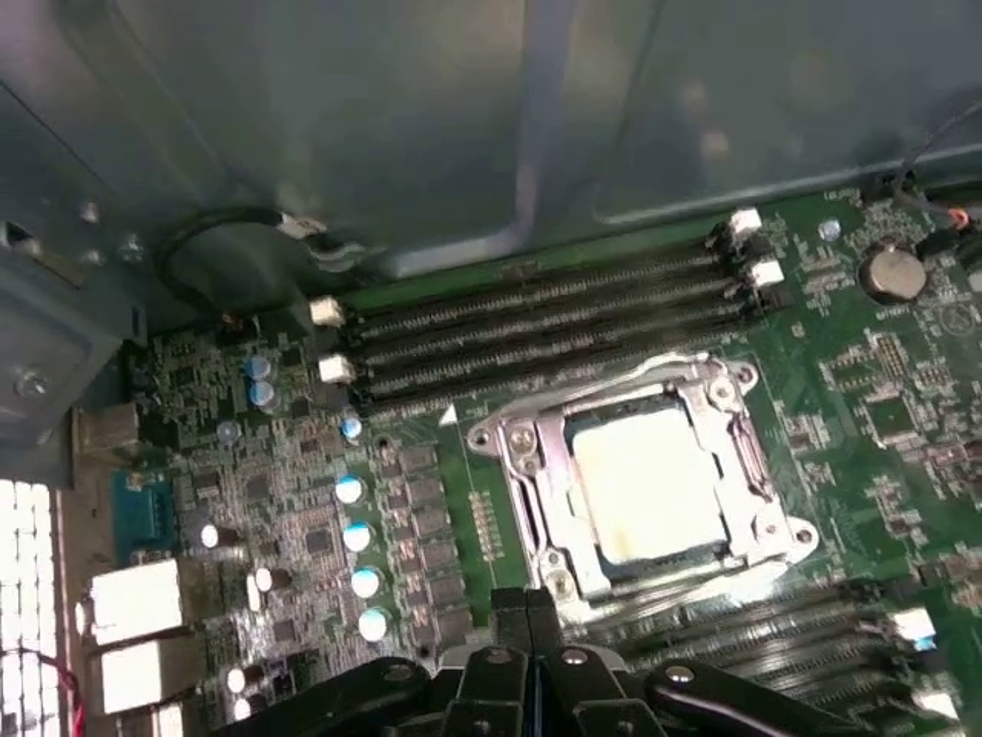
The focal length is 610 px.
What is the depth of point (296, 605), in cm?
18.8
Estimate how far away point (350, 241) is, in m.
0.197
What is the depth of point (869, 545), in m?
0.196
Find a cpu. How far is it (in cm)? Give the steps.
Location: (645, 482)
Edge pixels: (630, 416), (671, 553)
Span in pixels = sqrt((671 - 630)^2 + (553 - 416)^2) = 143 px
Physical span: about 4.4 cm
Depth = focal length * physical span / span in pixels = 610 * 4.4 / 143 = 18.8 cm
